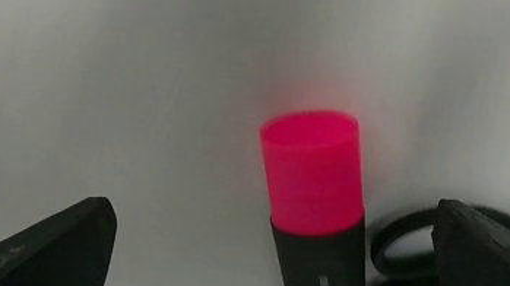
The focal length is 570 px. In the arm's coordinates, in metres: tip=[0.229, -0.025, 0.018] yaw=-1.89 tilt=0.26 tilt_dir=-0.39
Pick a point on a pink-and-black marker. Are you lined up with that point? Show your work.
Pink-and-black marker: at (313, 241)
Going straight down, the gripper lands at: (271, 193)
Offset right in the picture ≈ 0.011 m
Offset up in the picture ≈ -0.016 m
Picture right, in the arm's axes = (cos(yaw), sin(yaw)) = (cos(-1.89), sin(-1.89)) = (-0.314, -0.949)
Picture up, in the arm's axes = (-sin(yaw), cos(yaw)) = (0.949, -0.314)
Move = offset right × picture right + offset up × picture up = 0.011 × (-0.314, -0.949) + (-0.016) × (0.949, -0.314) = (-0.019, -0.005) m
Target = tip + move = (0.229, -0.025) + (-0.019, -0.005) = (0.210, -0.030) m
Length of the move = √((-0.019)² + (-0.005)²) = 0.01965 m
Lined up (within 0.02 m)? 0.01965 < 0.02, so yes
